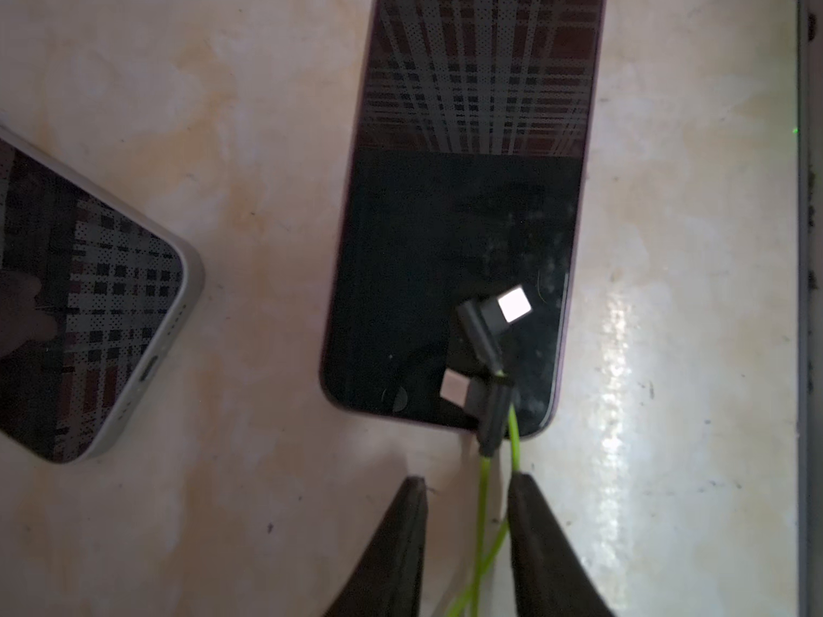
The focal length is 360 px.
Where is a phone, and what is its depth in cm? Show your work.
Location: (463, 222)
Opposite edges: (348, 176), (579, 206)
Size in the image = sqrt((579 - 348)^2 + (206 - 176)^2) = 233 px
Actual size: about 7.2 cm
Distance from the camera = focal length * actual size / size in the image = 360 * 7.2 / 233 = 11.1 cm
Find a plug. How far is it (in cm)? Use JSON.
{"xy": [493, 406], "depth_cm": 9.8}
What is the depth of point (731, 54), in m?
0.119
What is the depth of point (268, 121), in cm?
12.2
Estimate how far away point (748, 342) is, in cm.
11.2
